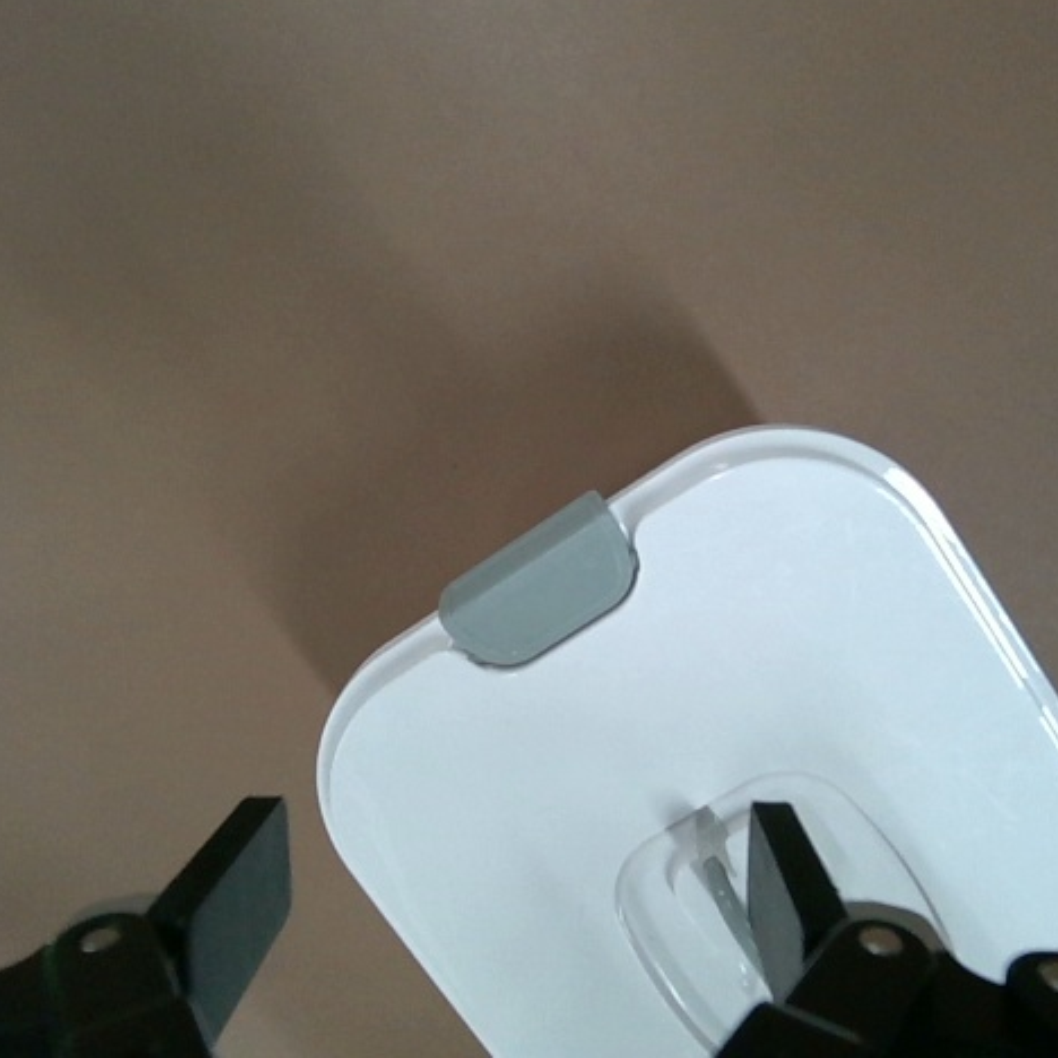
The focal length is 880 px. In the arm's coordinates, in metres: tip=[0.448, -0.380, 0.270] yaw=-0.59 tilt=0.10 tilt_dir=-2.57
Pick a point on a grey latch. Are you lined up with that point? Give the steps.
Grey latch: pixel (568, 570)
Where the gripper would land: (555, 653)
Gap right in the image ≈ 0.005 m
Gap up in the image ≈ 0.027 m
Image right, in the arm's axes = (cos(yaw), sin(yaw)) = (cos(-0.59), sin(-0.59)) = (0.831, -0.556)
Image up, in the arm's axes = (-sin(yaw), cos(yaw)) = (0.556, 0.831)
Move = gap right * image right + gap up * image up = 0.005 * (0.831, -0.556) + 0.027 * (0.556, 0.831) = (0.019, 0.020) m
New position = tip + move = (0.448, -0.380) + (0.019, 0.020) = (0.467, -0.360) m
Distance to move = sqrt(0.019^2 + 0.020^2) = 0.028 m
Lined up (within 0.02 m)? 0.028 >= 0.02, so no
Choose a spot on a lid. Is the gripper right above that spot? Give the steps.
Lid: pixel (808, 649)
Where the gripper would land: (555, 653)
Gap right in the image ≈ 0.080 m
Gap up in the image ≈ -0.001 m
Image right, in the arm's axes = (cos(yaw), sin(yaw)) = (cos(-0.59), sin(-0.59)) = (0.831, -0.556)
Image up, in the arm's axes = (-sin(yaw), cos(yaw)) = (0.556, 0.831)
Move = gap right * image right + gap up * image up = 0.080 * (0.831, -0.556) + (-0.001) * (0.556, 0.831) = (0.066, -0.045) m
New position = tip + move = (0.448, -0.380) + (0.066, -0.045) = (0.514, -0.425) m
Distance to move = sqrt(0.066^2 + (-0.045)^2) = 0.080 m
Lined up (within 0.02 m)? 0.080 >= 0.02, so no
